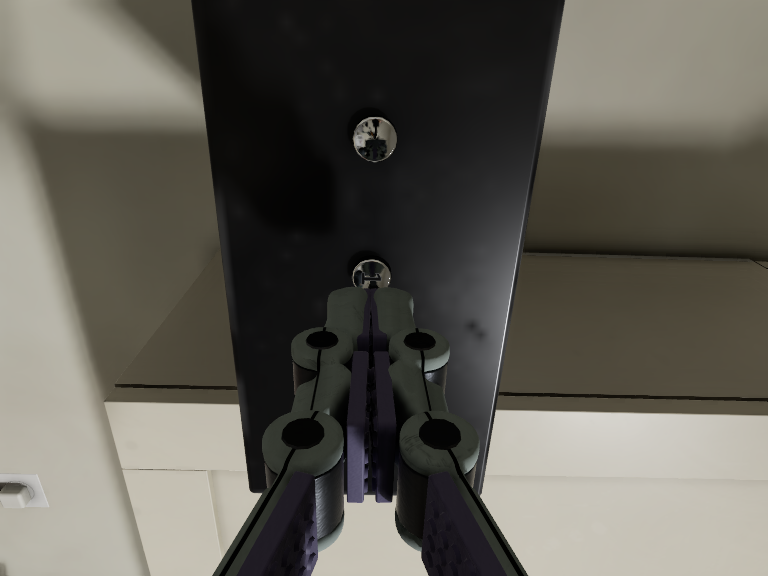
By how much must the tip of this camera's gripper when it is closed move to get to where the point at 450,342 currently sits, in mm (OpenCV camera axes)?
(31, 5, 63)

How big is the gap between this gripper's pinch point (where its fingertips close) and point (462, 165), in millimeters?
74

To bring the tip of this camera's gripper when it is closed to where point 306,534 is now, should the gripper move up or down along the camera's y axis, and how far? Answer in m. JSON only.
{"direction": "down", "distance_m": 0.024}

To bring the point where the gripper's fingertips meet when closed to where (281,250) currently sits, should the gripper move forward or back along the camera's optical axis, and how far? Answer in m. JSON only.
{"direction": "forward", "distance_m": 0.045}

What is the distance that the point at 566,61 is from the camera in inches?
22.75

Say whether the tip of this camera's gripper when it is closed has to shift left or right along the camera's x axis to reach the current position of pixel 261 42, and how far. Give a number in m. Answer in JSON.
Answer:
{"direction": "left", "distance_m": 0.034}

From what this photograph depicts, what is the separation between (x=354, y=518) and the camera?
0.45 m

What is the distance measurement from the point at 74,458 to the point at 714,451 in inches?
36.34

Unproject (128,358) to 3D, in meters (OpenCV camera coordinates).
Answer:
(-0.389, 0.107, 0.754)

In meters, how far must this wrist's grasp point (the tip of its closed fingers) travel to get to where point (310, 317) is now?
0.06

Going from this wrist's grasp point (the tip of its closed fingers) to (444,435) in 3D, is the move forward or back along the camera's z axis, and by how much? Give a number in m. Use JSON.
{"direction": "back", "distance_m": 0.048}

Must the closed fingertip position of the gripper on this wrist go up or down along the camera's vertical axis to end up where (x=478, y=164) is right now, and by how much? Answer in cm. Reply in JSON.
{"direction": "up", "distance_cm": 6.0}

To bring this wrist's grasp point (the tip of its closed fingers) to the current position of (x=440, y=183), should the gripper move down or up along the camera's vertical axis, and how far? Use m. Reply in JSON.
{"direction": "up", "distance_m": 0.054}

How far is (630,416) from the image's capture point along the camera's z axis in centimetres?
38.7

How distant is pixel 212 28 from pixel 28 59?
58.2 cm

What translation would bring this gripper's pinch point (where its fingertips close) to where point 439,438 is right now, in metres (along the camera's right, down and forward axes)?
(0.014, 0.010, -0.049)

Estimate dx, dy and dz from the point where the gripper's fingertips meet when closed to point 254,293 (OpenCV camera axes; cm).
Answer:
(-4.6, -1.5, 5.2)

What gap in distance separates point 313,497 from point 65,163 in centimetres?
69.3

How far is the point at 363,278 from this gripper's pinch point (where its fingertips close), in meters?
0.05

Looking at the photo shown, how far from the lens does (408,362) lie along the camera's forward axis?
4.51 inches
